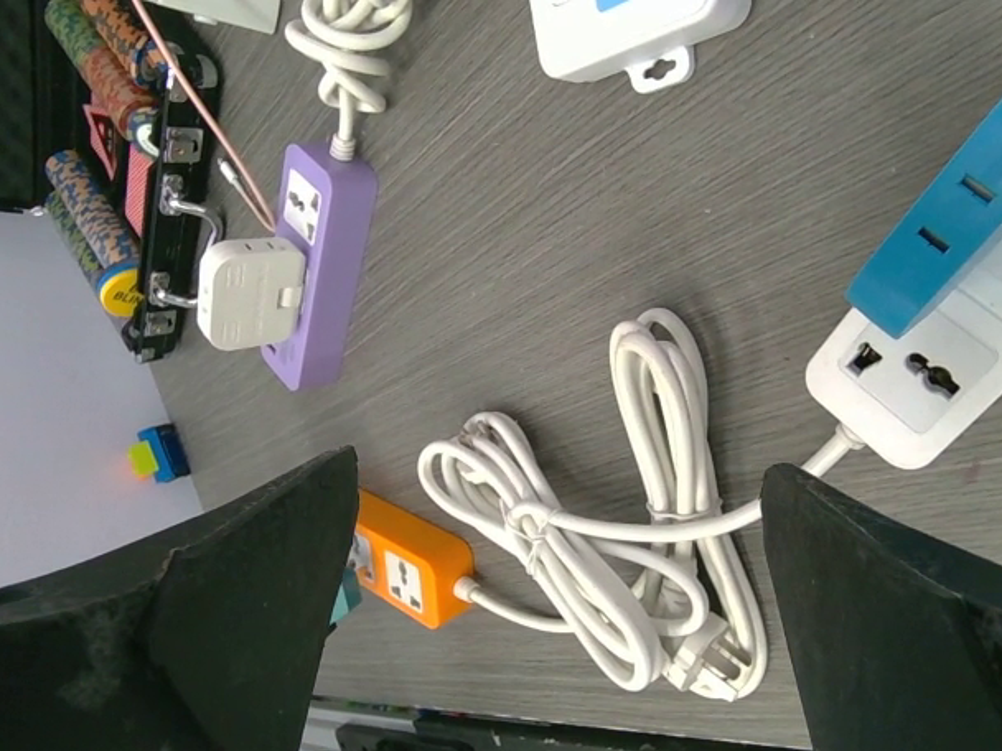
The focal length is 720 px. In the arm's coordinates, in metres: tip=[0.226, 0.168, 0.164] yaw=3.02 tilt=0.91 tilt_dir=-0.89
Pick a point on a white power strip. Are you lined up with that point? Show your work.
White power strip: pixel (908, 386)
Where the gripper would land if lowered vertically: (811, 368)
Offset right in the picture: about 0.030 m
Offset up in the picture: about 0.001 m
Picture right, in the arm's axes = (cos(yaw), sin(yaw)) = (cos(3.02), sin(3.02)) = (-0.993, 0.121)
Picture up, in the arm's axes = (-sin(yaw), cos(yaw)) = (-0.121, -0.993)
Move = offset right * picture right + offset up * picture up = 0.030 * (-0.993, 0.121) + 0.001 * (-0.121, -0.993) = (-0.030, 0.003) m
Target = tip + move = (0.226, 0.168) + (-0.030, 0.003) = (0.196, 0.171) m
Length of the move = sqrt((-0.030)^2 + 0.003^2) = 0.030 m
Lined up (within 0.02 m)? 0.030 >= 0.02, so no
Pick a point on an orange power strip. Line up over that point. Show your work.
Orange power strip: pixel (409, 555)
Where the gripper would land if lowered vertically: (811, 368)
Offset right in the picture: about -0.233 m
Offset up in the picture: about -0.158 m
Picture right, in the arm's axes = (cos(yaw), sin(yaw)) = (cos(3.02), sin(3.02)) = (-0.993, 0.121)
Picture up, in the arm's axes = (-sin(yaw), cos(yaw)) = (-0.121, -0.993)
Move = offset right * picture right + offset up * picture up = -0.233 * (-0.993, 0.121) + (-0.158) * (-0.121, -0.993) = (0.250, 0.129) m
Target = tip + move = (0.226, 0.168) + (0.250, 0.129) = (0.476, 0.297) m
Length of the move = sqrt(0.250^2 + 0.129^2) = 0.281 m
Lined up already (within 0.02 m)? 0.281 >= 0.02, so no
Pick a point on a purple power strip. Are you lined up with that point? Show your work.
Purple power strip: pixel (322, 221)
Where the gripper would land if lowered vertically: (811, 368)
Offset right in the picture: about -0.288 m
Offset up in the picture: about 0.035 m
Picture right, in the arm's axes = (cos(yaw), sin(yaw)) = (cos(3.02), sin(3.02)) = (-0.993, 0.121)
Picture up, in the arm's axes = (-sin(yaw), cos(yaw)) = (-0.121, -0.993)
Move = offset right * picture right + offset up * picture up = -0.288 * (-0.993, 0.121) + 0.035 * (-0.121, -0.993) = (0.282, -0.070) m
Target = tip + move = (0.226, 0.168) + (0.282, -0.070) = (0.508, 0.098) m
Length of the move = sqrt(0.282^2 + (-0.070)^2) = 0.291 m
Lined up (within 0.02 m)? 0.291 >= 0.02, so no
